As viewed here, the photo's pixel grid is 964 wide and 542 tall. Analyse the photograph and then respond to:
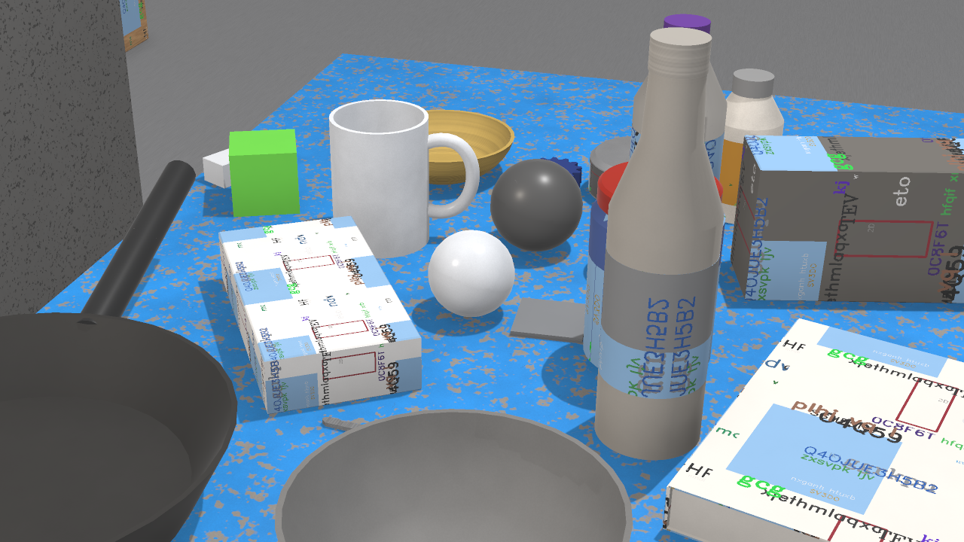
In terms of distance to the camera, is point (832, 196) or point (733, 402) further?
point (832, 196)

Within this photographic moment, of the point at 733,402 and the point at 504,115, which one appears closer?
the point at 733,402

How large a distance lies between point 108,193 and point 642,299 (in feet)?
3.001

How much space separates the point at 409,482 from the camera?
65.4 centimetres

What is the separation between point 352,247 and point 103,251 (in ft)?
2.189

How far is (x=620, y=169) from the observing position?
2.532 ft

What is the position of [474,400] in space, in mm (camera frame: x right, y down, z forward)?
(-4, 77, 764)

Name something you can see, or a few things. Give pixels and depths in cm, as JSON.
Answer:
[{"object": "cube", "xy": [263, 172], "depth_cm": 97.5}, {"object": "ball", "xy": [536, 205], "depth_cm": 90.0}]

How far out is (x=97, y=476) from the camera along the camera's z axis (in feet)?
2.253

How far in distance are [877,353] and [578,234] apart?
0.270 m

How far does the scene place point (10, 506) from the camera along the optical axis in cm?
66.3

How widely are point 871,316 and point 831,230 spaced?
6.4cm

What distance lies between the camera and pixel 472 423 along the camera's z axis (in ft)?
2.162

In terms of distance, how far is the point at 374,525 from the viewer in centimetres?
63.9

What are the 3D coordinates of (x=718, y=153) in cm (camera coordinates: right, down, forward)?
(15.7, -7.8, 86.0)

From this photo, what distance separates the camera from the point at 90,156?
138.6cm

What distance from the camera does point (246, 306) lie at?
2.579ft
